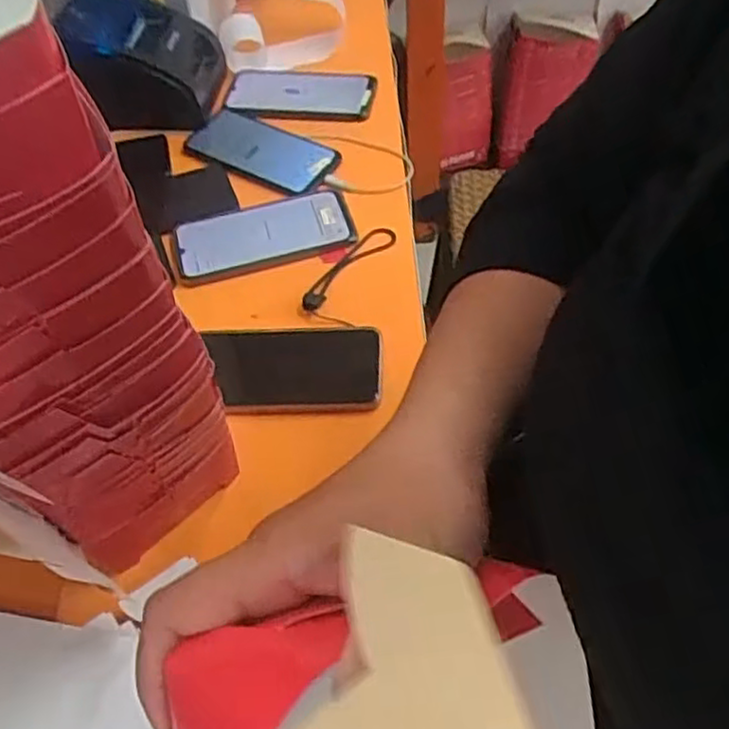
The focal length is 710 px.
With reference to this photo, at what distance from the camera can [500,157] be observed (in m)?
1.732

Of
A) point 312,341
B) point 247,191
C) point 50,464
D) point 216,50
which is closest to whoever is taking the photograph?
point 50,464

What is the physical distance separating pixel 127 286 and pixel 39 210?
6.9cm

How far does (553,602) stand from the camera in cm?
22.3

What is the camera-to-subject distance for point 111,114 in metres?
0.780

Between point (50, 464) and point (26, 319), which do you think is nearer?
point (26, 319)

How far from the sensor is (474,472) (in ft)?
0.808

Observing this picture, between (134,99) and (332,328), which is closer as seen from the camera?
(332,328)

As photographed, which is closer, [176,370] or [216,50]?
[176,370]

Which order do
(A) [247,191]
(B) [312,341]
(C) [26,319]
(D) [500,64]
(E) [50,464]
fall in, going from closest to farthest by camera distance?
(C) [26,319], (E) [50,464], (B) [312,341], (A) [247,191], (D) [500,64]

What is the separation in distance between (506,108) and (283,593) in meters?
1.542

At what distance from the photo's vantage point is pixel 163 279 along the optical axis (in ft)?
1.121

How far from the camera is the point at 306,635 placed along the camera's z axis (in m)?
0.213

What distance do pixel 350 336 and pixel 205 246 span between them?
174 millimetres

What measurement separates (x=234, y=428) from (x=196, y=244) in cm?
20.1

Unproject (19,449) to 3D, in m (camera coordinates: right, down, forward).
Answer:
(-0.160, 0.039, 0.332)

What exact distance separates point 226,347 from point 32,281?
32.9cm

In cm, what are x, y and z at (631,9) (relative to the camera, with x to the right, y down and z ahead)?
(56.0, -74.3, 149.8)

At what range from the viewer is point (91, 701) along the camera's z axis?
0.424 metres

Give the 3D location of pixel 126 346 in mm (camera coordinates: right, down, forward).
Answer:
(-115, -8, 345)

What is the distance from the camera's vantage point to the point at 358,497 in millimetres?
233

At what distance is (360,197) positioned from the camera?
0.717 m

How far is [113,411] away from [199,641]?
172 mm
